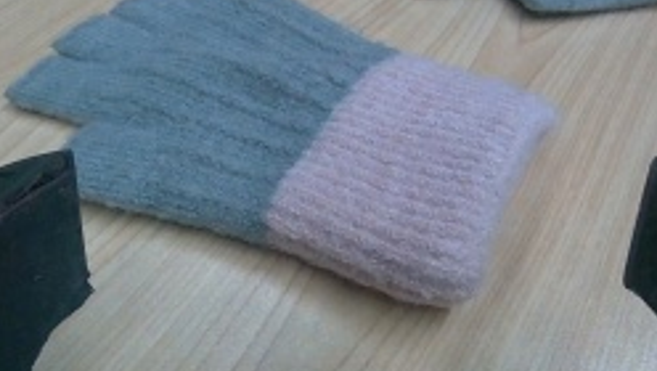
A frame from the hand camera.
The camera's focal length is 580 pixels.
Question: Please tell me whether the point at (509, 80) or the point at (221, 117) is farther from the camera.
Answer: point at (509, 80)

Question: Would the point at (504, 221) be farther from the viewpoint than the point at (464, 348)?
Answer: Yes

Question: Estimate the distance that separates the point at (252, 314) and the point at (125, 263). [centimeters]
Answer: 3.6

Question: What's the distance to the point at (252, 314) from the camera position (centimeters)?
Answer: 13.8

